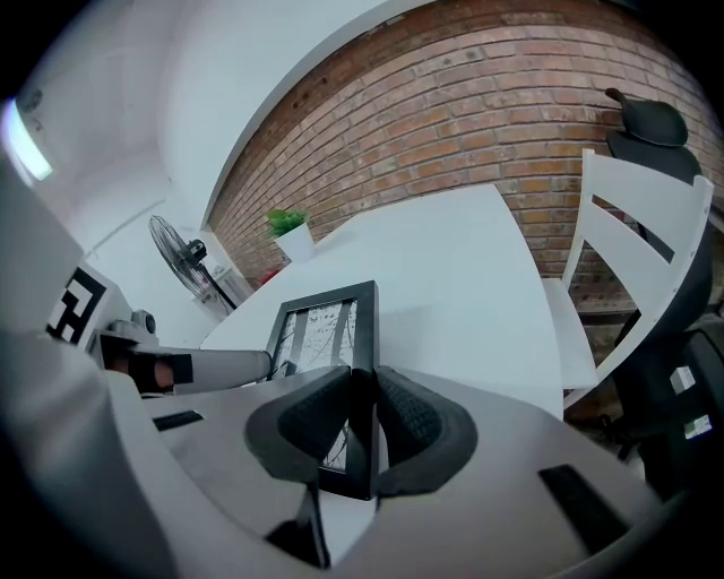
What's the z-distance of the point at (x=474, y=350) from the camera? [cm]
I'd estimate 11.5 centimeters.
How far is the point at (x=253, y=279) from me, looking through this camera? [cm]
The camera is 213.9 centimeters from the point at (x=253, y=279).
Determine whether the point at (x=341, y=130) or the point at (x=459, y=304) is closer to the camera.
The point at (x=459, y=304) is closest.
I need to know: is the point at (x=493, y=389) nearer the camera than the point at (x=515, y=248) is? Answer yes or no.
yes
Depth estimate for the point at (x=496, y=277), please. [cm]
Approximately 16.0 centimeters.
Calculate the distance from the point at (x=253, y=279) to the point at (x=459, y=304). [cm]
It comes to 255.8 centimeters.
